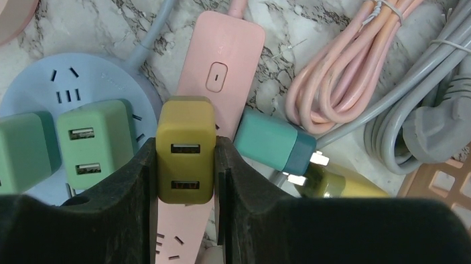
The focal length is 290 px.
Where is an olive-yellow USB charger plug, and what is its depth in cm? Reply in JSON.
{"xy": [185, 142], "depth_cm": 12.3}
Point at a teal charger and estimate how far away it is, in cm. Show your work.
Position in the image: (274, 142)
Endpoints: (273, 168), (289, 124)
Size in pixels = √((289 - 273)² + (168 - 124)²) = 47 px
Actual size ≈ 2.8 cm
Distance = focal length · actual size / size in pixels = 290 · 2.8 / 47 = 17.3 cm
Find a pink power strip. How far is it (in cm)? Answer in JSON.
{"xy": [228, 39], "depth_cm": 17.7}
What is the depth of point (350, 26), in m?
0.180
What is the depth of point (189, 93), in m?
0.182
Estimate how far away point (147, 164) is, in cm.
10.3
